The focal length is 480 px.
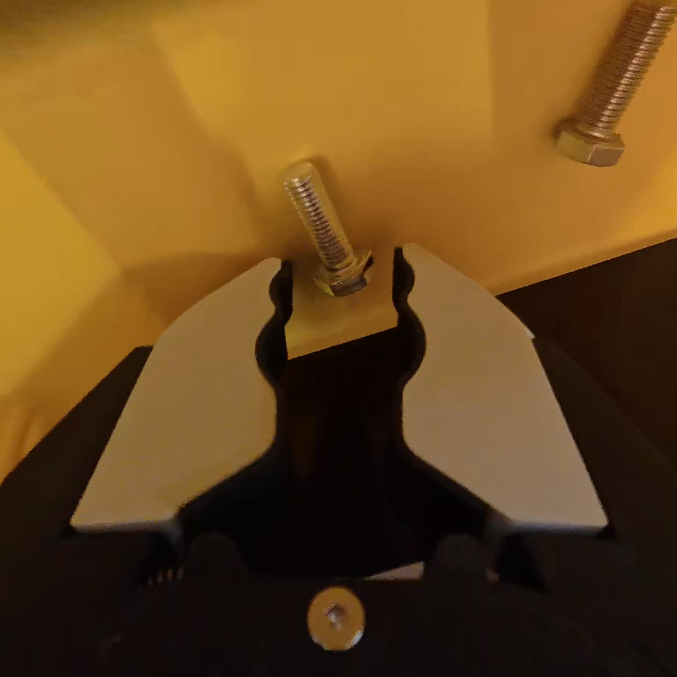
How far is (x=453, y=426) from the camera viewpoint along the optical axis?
0.08m

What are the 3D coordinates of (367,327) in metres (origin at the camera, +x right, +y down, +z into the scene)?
(0.011, -0.005, 0.173)

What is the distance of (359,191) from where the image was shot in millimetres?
128

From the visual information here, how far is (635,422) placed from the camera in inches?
5.36

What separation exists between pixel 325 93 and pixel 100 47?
0.05 metres

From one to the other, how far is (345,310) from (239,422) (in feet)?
0.30

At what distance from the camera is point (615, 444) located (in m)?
0.07

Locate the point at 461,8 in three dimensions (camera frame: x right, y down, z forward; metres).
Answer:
(0.026, -0.071, 0.095)

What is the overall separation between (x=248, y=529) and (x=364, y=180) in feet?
0.29

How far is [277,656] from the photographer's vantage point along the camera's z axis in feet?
0.17

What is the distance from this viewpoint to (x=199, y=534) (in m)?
0.07

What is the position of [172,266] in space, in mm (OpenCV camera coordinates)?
(-48, -22, 136)

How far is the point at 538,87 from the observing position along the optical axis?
4.45 inches

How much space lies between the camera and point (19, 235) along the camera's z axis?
0.328 feet

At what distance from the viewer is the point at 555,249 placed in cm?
16.0
